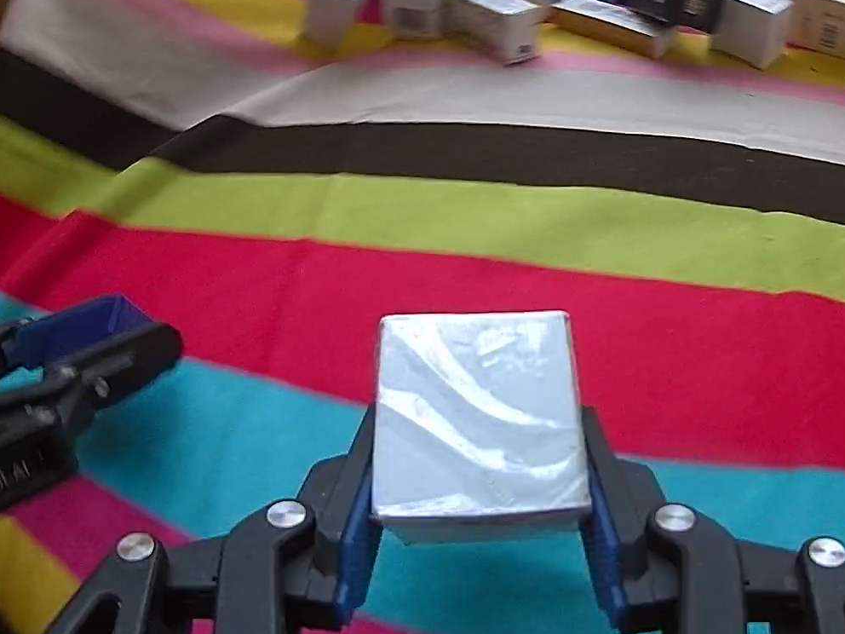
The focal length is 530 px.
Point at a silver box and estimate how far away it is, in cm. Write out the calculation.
Position in the image: (475, 415)
Opposite edges: (374, 429), (582, 423)
Size in pixels = √((582 - 374)² + (429 - 423)²) = 208 px
Actual size ≈ 4.0 cm
Distance from the camera = focal length × actual size / size in pixels = 530 × 4.0 / 208 = 10.2 cm
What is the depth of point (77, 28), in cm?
23.6
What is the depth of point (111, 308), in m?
0.164
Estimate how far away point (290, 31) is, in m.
0.319
